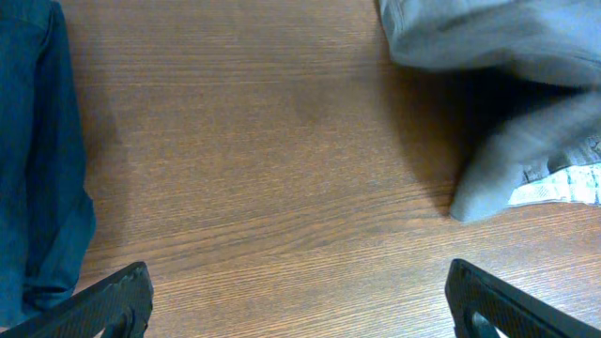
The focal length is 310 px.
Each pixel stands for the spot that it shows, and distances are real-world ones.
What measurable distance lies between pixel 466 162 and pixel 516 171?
50 millimetres

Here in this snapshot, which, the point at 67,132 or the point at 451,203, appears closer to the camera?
the point at 67,132

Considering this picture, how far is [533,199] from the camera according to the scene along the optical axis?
336mm

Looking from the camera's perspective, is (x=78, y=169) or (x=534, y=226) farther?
(x=534, y=226)

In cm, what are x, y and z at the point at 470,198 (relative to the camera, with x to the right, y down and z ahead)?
(17.2, 2.9, 30.8)

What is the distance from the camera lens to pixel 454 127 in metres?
0.347

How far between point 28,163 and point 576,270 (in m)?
0.521

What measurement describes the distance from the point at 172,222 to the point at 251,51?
19.1 cm

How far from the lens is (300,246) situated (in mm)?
277

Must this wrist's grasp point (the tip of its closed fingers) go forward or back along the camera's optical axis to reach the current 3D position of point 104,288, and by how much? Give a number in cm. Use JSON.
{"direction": "back", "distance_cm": 2.1}

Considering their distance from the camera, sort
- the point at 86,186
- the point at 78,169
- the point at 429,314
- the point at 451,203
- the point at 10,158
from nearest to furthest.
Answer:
1. the point at 10,158
2. the point at 78,169
3. the point at 86,186
4. the point at 429,314
5. the point at 451,203

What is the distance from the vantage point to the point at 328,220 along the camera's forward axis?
11.38 inches

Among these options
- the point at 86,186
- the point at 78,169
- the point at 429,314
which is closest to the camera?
the point at 78,169

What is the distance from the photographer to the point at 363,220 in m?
0.296

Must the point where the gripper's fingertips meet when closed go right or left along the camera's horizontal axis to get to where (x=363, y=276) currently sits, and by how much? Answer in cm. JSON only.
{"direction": "right", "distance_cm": 5.8}

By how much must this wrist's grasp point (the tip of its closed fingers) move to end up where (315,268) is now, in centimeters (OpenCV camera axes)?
(1.3, 5.5, 17.9)

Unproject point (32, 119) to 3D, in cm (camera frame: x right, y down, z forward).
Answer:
(-20.4, -3.8, 22.9)

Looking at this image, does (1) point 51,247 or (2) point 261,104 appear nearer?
(1) point 51,247

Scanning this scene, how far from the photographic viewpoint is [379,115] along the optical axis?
0.332 metres

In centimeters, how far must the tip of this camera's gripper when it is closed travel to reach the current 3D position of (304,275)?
18.6

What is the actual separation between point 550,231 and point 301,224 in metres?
0.281

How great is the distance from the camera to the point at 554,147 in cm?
28.4

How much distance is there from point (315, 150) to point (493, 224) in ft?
0.675

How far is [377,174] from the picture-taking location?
0.312 m

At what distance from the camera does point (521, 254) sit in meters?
0.319

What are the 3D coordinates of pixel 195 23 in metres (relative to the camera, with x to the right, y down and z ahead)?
(-0.111, -0.153, 0.318)

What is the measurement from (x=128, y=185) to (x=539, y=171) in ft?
1.338
